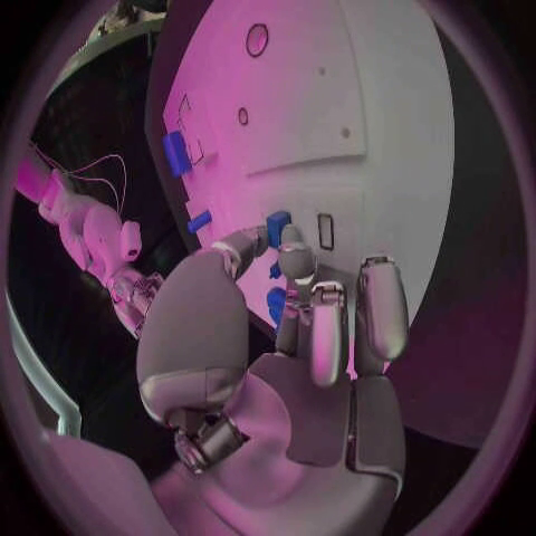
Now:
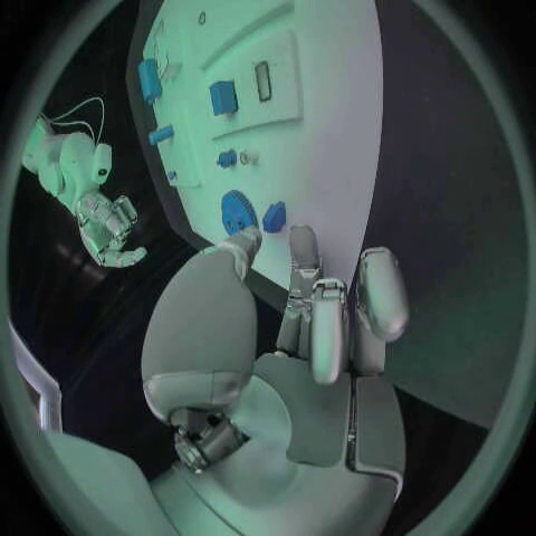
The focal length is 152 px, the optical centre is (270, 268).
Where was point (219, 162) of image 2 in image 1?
[271, 275]
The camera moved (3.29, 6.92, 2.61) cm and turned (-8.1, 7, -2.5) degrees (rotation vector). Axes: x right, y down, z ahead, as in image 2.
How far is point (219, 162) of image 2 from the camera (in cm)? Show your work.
Same point in image 1: (271, 275)
Lens distortion: too large to triangulate
Depth by eye ~ 13.5 cm
